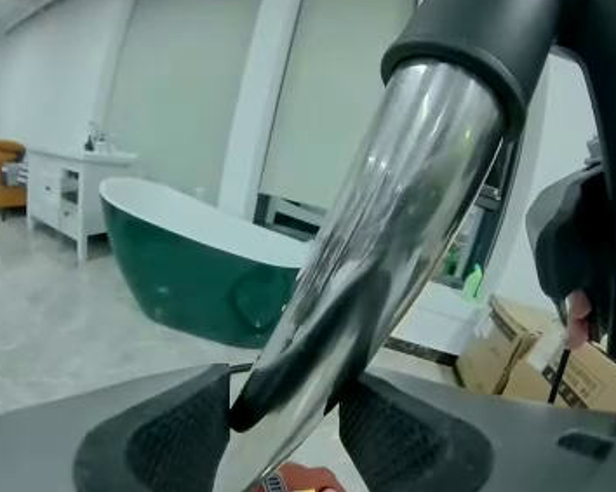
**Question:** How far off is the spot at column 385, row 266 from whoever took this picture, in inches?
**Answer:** The depth is 2.6 in.

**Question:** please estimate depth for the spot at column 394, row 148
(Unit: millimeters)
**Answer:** 62 mm, roughly.

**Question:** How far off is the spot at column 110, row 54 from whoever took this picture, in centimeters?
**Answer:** Somewhere near 166.5 cm.

